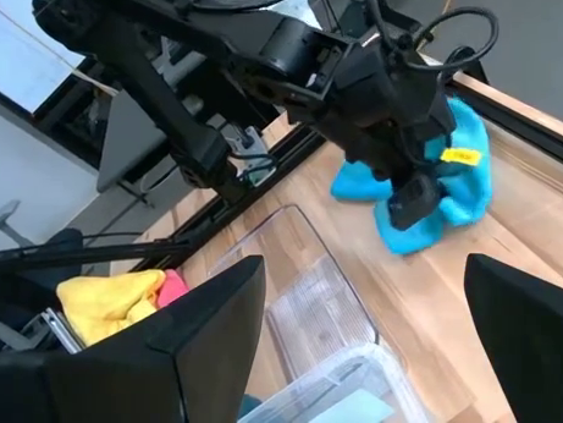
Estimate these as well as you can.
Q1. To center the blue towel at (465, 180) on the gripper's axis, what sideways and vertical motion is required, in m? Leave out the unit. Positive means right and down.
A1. 0.138, 0.076

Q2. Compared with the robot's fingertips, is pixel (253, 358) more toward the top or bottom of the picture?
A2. bottom

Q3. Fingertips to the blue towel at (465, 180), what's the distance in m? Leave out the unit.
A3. 0.368

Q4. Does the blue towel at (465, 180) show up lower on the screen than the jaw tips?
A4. no

